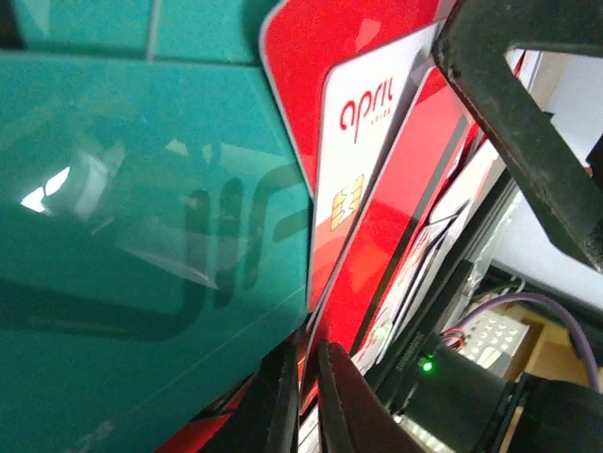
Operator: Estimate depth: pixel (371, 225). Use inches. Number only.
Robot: 3.8
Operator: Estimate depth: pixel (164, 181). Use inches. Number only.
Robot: 1.6
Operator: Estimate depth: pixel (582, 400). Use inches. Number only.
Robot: 8.8
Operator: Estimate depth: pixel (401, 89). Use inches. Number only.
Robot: 3.0
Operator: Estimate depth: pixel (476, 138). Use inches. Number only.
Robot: 5.9
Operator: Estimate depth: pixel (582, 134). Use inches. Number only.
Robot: 15.4
